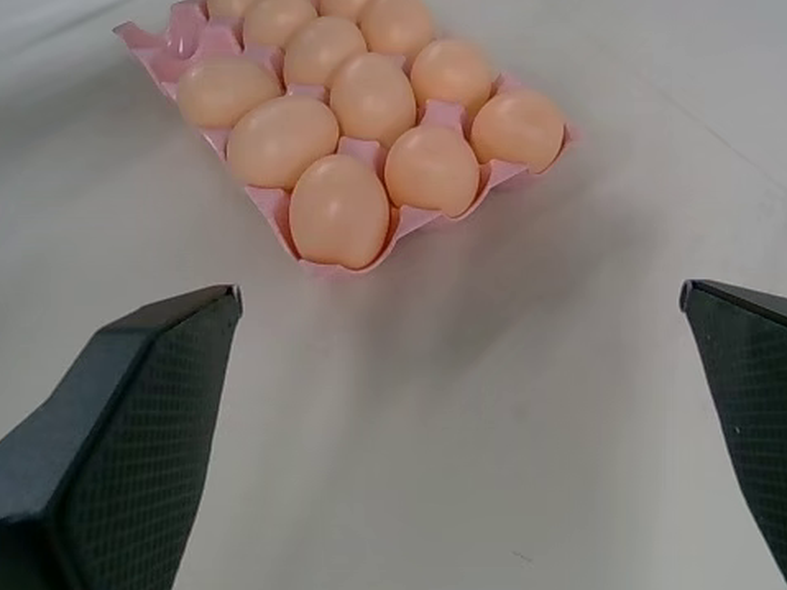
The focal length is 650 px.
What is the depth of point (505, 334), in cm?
25.7
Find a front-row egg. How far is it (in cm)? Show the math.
Location: (340, 207)
Endpoints: (331, 263), (349, 157)
Size in pixels = sqrt((349 - 331)**2 + (263 - 157)**2) = 108 px
True size ~ 4.3 cm
Distance = focal length * true size / size in pixels = 650 * 4.3 / 108 = 25.9 cm
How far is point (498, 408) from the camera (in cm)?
23.5
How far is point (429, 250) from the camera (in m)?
0.289
